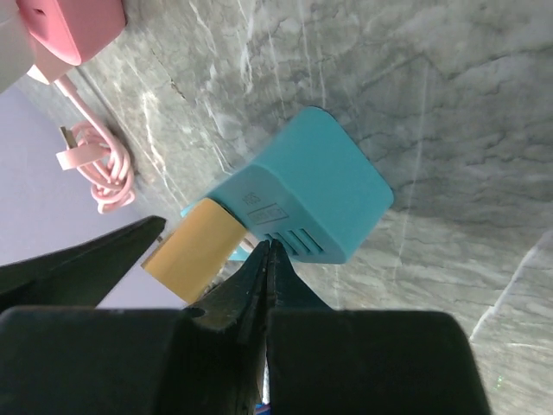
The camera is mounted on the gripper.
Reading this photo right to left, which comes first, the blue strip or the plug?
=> The blue strip
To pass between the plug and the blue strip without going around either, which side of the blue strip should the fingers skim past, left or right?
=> Left
